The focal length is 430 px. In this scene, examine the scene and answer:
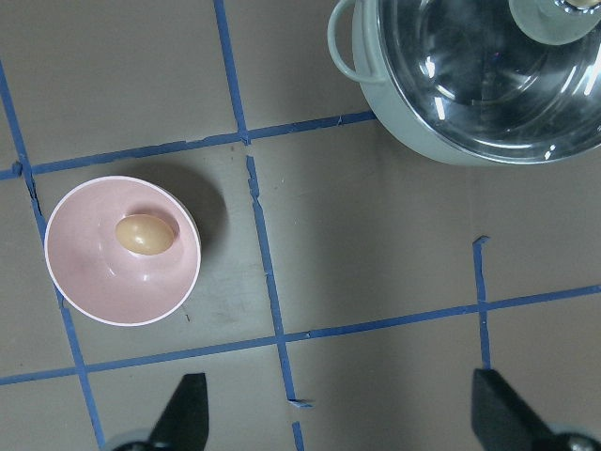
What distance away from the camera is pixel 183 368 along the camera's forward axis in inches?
20.33

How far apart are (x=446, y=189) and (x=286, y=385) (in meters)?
0.296

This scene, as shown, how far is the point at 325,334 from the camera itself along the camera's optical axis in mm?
510

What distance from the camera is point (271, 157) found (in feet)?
1.540

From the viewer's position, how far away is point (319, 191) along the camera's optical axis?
0.477 metres

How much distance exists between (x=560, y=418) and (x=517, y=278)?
19.7cm

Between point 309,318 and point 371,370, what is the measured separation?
0.100m

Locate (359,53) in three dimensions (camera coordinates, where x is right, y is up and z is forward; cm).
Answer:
(4.5, 14.3, 36.1)

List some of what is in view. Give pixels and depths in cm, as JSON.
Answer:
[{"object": "pot", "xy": [413, 141], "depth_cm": 37.9}, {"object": "egg", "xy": [146, 234], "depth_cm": 45.2}]

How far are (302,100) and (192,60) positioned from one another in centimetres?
12.1

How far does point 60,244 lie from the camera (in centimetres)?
44.2

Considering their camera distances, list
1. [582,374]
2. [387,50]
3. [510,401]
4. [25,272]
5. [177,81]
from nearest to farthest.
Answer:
[510,401]
[387,50]
[177,81]
[25,272]
[582,374]

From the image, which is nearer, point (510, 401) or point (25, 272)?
point (510, 401)

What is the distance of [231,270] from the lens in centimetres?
49.4

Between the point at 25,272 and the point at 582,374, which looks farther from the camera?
the point at 582,374

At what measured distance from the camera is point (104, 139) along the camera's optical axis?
1.519 feet

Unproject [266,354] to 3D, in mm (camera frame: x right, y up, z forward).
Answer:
(-45, -154, 514)

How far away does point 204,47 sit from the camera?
447 mm
